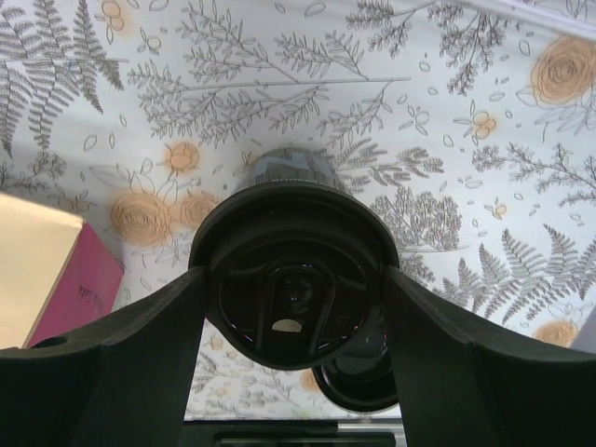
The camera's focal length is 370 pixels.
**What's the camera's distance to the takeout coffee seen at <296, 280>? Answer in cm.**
14.0 centimetres

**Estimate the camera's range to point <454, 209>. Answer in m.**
0.257 metres

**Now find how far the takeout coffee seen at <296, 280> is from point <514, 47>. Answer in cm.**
18.4 centimetres

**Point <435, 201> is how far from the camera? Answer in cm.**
25.2 centimetres

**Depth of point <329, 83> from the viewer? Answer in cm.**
20.9 centimetres

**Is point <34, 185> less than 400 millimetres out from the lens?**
yes

